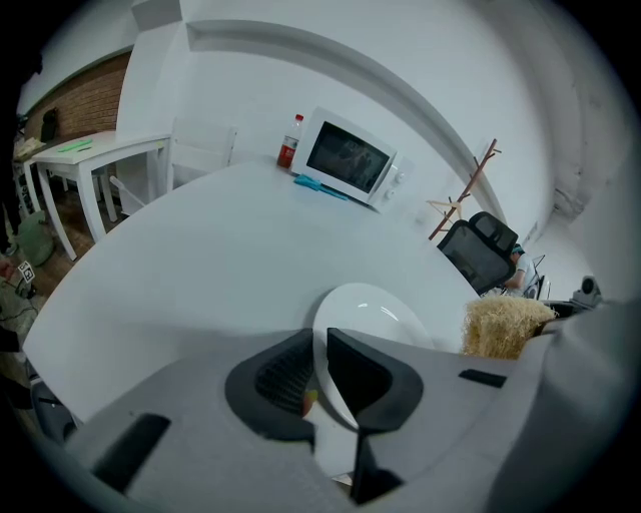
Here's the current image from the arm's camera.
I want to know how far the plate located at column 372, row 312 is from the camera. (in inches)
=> Approximately 5.9 in.
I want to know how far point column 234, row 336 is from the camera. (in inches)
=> Approximately 3.4 in.
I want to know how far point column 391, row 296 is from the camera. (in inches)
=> Approximately 6.6 in.
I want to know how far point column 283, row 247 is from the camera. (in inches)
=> Approximately 7.2 in.
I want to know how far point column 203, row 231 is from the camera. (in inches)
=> Approximately 5.7 in.
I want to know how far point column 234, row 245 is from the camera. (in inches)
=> Approximately 5.9 in.
